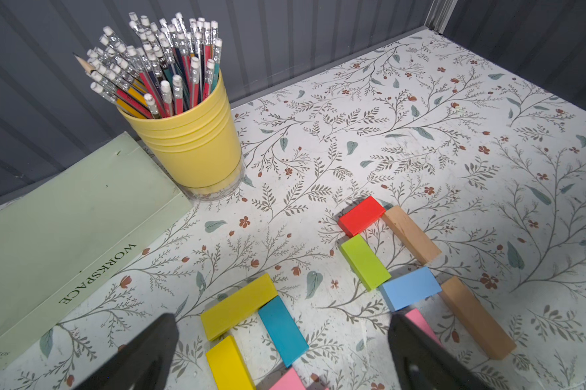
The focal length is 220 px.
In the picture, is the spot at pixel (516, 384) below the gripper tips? Yes.
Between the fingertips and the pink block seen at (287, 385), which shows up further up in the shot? The fingertips are further up in the shot.
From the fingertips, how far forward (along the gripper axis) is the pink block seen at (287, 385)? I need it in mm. Still 55 millimetres.
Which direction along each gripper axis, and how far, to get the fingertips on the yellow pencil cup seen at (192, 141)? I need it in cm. The TCP reaches the yellow pencil cup seen at (192, 141) after a tool-frame translation of 9.7 centimetres to the left, 2.9 centimetres up and 18.1 centimetres forward.
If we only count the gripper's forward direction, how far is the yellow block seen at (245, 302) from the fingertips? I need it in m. Still 0.119 metres.
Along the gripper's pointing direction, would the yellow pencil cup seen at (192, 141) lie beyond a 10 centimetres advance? Yes
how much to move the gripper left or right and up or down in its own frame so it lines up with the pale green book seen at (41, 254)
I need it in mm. The alignment correction needed for the pale green book seen at (41, 254) in the gripper's frame is 303 millimetres to the left and 99 millimetres down.
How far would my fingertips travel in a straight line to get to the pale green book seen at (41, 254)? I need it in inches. Estimated at 14.0 inches.
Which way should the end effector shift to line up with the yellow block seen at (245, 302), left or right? Going by the photo, left.
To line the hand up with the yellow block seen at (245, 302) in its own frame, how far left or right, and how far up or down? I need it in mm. The sideways and vertical offset from the gripper's axis to the yellow block seen at (245, 302) is 42 millimetres to the left and 133 millimetres down.
